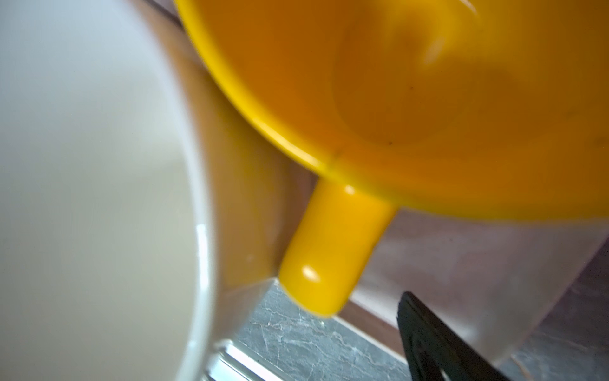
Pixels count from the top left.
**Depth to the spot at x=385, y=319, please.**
about 12.3 cm

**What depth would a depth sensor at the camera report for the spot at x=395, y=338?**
about 11.8 cm

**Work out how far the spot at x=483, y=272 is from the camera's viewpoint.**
about 10.6 cm

